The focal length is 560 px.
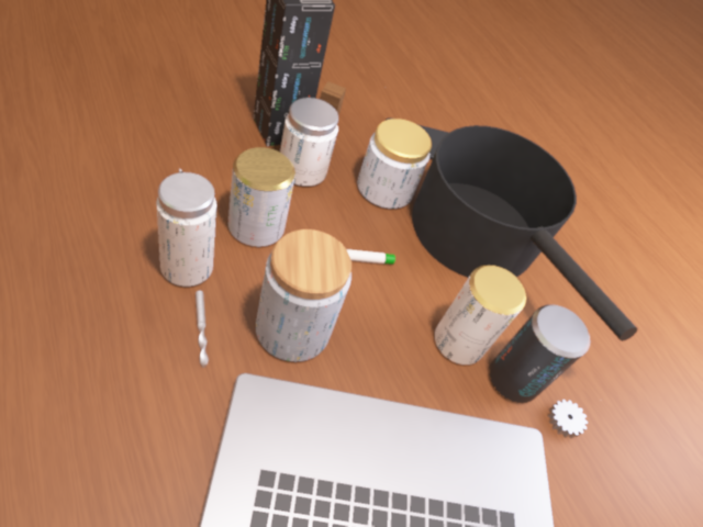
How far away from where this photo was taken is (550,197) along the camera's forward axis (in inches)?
32.17

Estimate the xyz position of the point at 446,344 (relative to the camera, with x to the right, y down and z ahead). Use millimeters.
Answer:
(114, 97, 673)

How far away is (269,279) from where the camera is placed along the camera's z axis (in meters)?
0.556

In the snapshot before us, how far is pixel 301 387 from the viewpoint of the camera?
24.02 inches

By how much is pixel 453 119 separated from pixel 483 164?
180mm

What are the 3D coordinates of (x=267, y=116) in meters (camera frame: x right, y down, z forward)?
(-0.123, -0.215, 0.822)

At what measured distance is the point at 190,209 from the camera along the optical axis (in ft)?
1.866

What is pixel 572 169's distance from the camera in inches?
39.21

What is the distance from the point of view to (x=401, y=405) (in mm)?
623

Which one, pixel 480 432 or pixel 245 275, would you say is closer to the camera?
pixel 480 432

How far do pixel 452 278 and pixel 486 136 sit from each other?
0.728 ft

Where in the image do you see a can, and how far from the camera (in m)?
[260, 195], 0.654 m

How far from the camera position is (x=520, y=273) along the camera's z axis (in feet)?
2.617

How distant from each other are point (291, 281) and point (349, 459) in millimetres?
194

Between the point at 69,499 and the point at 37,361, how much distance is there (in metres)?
0.148

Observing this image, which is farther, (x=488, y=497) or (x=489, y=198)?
(x=489, y=198)

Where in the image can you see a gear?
(567, 418)

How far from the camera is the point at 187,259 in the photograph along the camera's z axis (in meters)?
0.625

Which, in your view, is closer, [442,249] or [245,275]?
[245,275]
